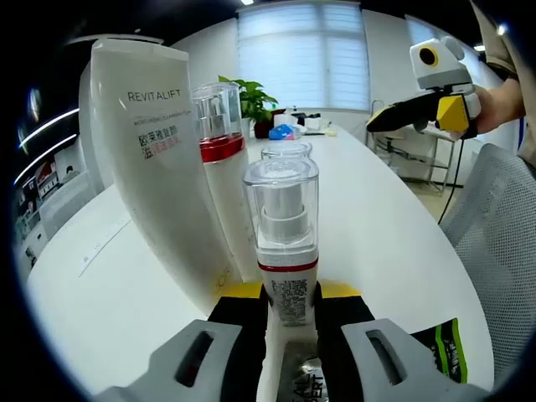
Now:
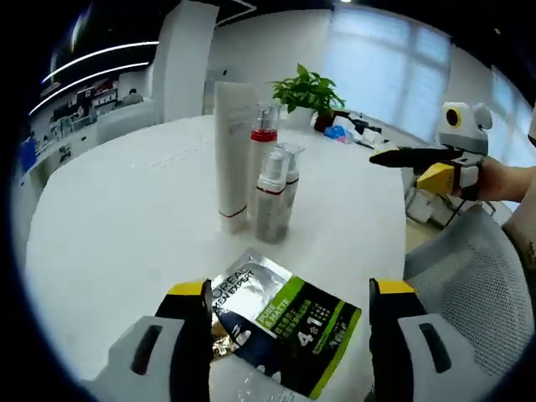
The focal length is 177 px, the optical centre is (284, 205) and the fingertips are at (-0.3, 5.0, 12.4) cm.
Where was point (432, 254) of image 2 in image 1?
[466, 214]
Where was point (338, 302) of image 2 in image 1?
[435, 330]
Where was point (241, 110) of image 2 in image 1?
[161, 99]
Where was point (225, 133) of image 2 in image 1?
[135, 154]
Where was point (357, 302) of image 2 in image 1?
[447, 314]
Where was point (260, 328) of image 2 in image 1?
out of view
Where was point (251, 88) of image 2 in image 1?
[181, 58]
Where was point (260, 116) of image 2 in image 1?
[205, 113]
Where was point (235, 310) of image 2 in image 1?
out of view
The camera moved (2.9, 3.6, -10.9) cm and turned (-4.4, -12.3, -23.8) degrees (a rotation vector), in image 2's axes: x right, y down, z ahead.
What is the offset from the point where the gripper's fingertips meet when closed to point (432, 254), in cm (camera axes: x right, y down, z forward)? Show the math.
In image 1: (466, 214)
Lens distortion: too large to triangulate
Depth by eye ≈ 20.7 cm
Right of the camera ≈ 24.3 cm
Down from the camera ≈ 7.9 cm
Offset = (right, down, depth) − fingertips = (24.3, 7.9, 20.7) − (-0.3, 5.0, 12.4) = (24.6, 2.9, 8.3) cm
If I closed now, would that point be between the fingertips? no
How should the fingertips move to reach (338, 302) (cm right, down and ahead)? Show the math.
In image 1: (435, 330)
Lens distortion: too large to triangulate
Depth by eye ≈ 17.3 cm
Right of the camera ≈ 6.1 cm
Down from the camera ≈ 11.0 cm
Offset = (right, down, depth) − fingertips = (6.1, 11.0, 17.3) − (-0.3, 5.0, 12.4) = (6.4, 6.0, 4.9) cm
If I closed now, would that point be between the fingertips? no
